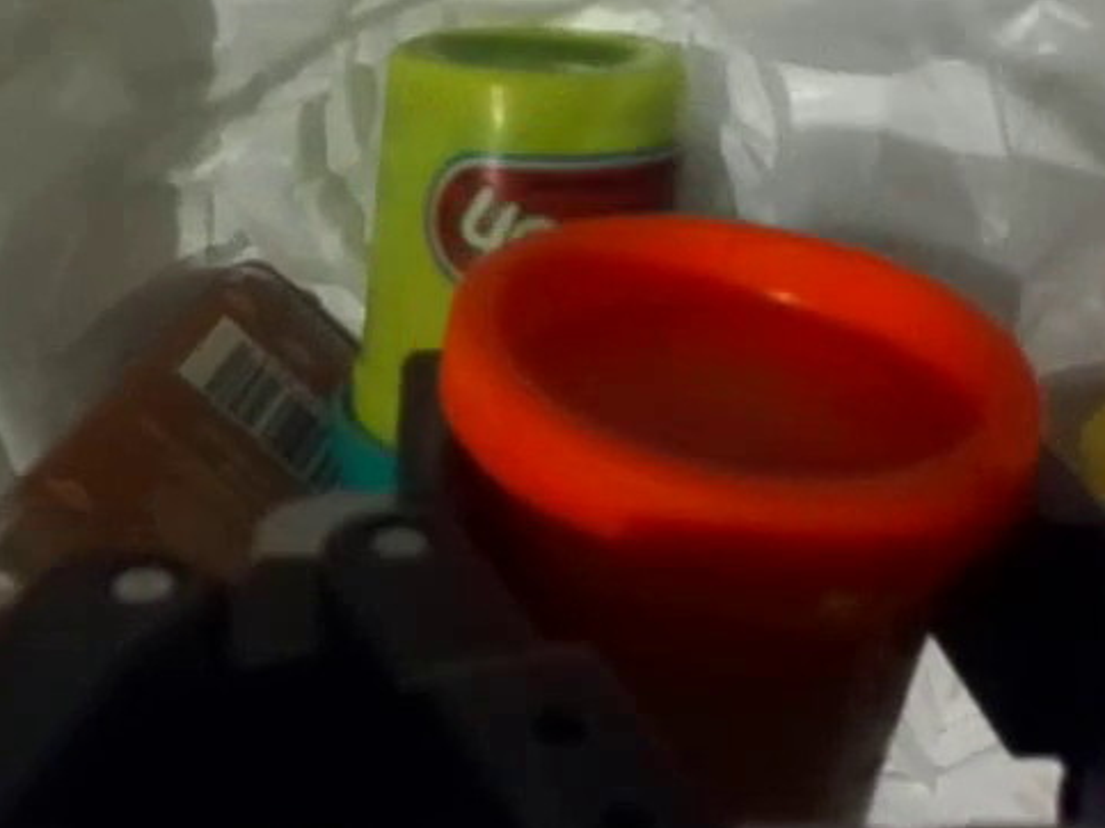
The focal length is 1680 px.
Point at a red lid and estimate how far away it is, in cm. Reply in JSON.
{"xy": [730, 394], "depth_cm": 16.6}
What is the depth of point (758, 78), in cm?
21.2
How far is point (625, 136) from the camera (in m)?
0.20
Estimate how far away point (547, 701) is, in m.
0.10
